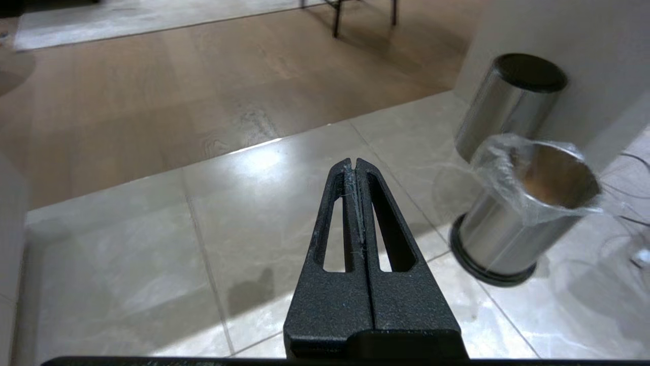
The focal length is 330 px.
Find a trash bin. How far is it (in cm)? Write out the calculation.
Pixel: (524, 82)
Opposite edges: (477, 92), (537, 129)
Size in pixels = sqrt((537 - 477)^2 + (129 - 92)^2) = 70 px
True size: about 20.5 cm
Distance = focal length * true size / size in pixels = 330 * 20.5 / 70 = 96.6 cm
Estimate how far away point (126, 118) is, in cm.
123.2
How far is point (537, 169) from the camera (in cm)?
78.5
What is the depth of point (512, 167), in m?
0.677
